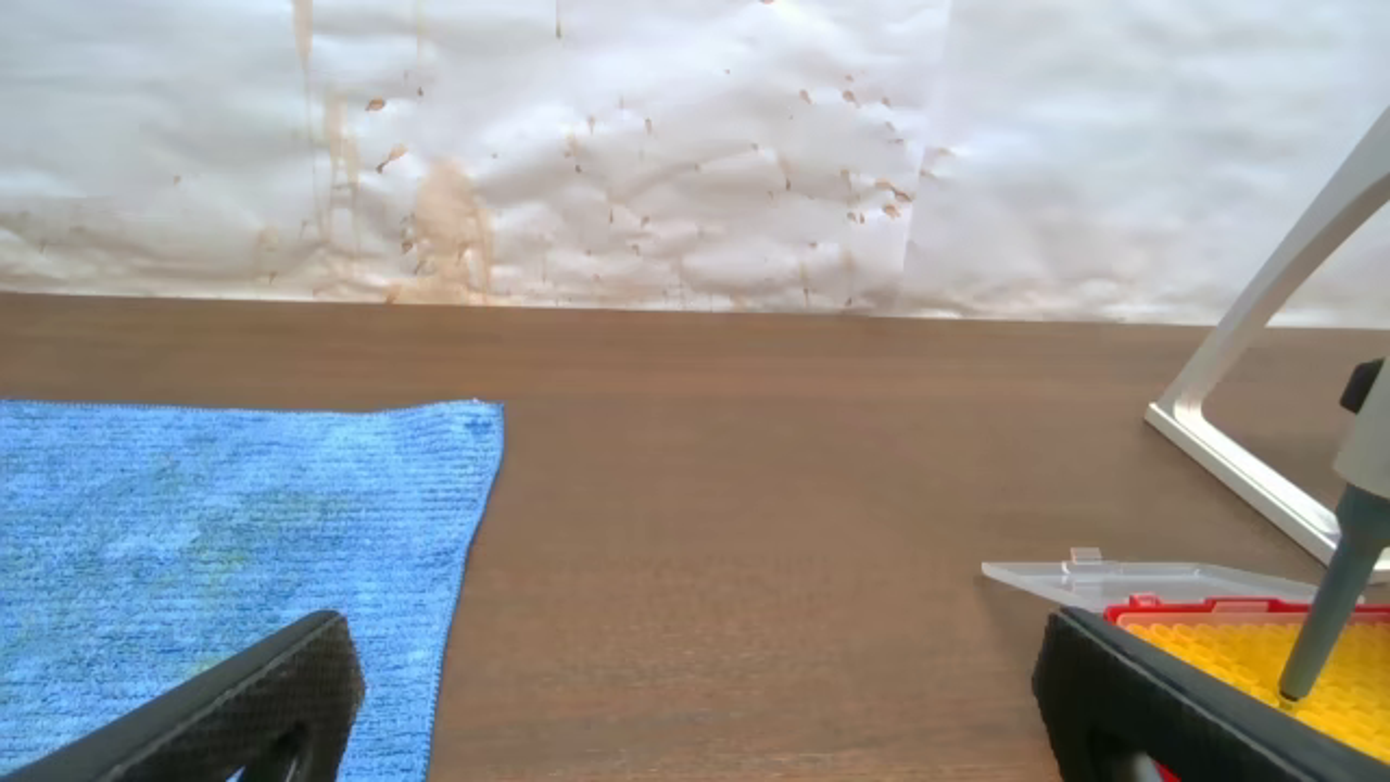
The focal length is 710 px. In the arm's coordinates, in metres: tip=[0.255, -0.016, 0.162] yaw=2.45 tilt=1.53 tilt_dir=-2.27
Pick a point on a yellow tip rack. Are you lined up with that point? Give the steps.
Yellow tip rack: pixel (1247, 650)
Going straight down, the gripper lands: below the image
Offset right in the image ≈ 0.236 m
Offset up in the image ≈ 0.149 m
Image right, in the arm's axes = (cos(yaw), sin(yaw)) = (cos(2.45), sin(2.45)) = (-0.770, 0.638)
Image up, in the arm's axes = (-sin(yaw), cos(yaw)) = (-0.638, -0.770)
Move = offset right × image right + offset up × image up = 0.236 × (-0.770, 0.638) + 0.149 × (-0.638, -0.770) = (-0.277, 0.036) m
Goal = tip + move = (0.255, -0.016) + (-0.277, 0.036) = (-0.022, 0.020) m
Distance to move = √((-0.277)² + 0.036²) = 0.279 m
Lined up (within 0.02 m)? 0.279 ≥ 0.02, so no
